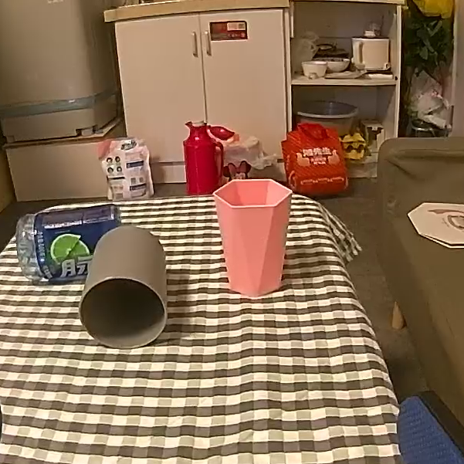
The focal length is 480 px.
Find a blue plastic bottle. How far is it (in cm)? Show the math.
Position in the image: (58, 240)
Edge pixels: (66, 208), (71, 281)
Span in the image = √((71 − 66)² + (281 − 208)²) = 73 px
Actual span ≈ 7.7 cm
Depth = focal length × actual span ÷ span in the image = 480 × 7.7 ÷ 73 = 50.6 cm
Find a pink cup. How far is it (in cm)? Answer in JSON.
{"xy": [251, 209], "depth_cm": 39.4}
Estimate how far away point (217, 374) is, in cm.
35.7
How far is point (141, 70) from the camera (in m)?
1.888
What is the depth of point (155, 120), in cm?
198.5
